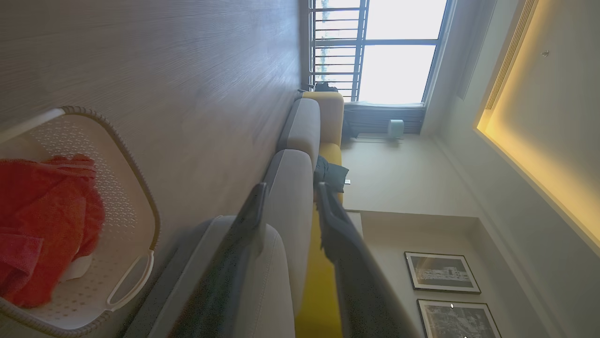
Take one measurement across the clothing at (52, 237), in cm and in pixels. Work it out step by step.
True size ≈ 21.3 cm
Endpoints: (52, 157), (52, 293)
Size in the image = 293 - 157 = 136 px
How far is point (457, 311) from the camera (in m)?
2.048
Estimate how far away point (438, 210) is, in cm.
266.0
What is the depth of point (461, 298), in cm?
214.0
